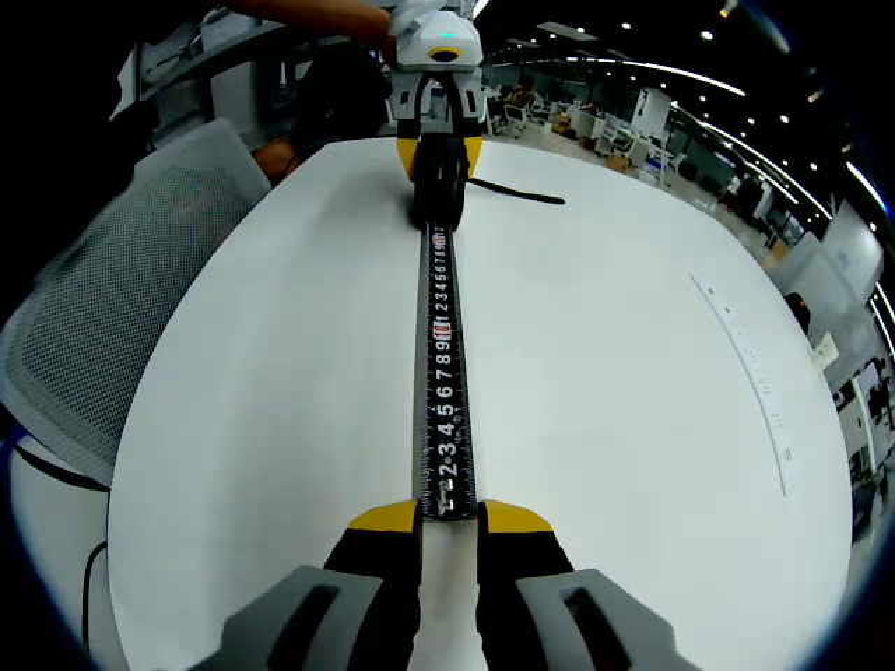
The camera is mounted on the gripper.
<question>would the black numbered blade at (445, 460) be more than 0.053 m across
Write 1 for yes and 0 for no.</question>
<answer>0</answer>
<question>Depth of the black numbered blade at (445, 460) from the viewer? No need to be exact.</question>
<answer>about 13 cm</answer>
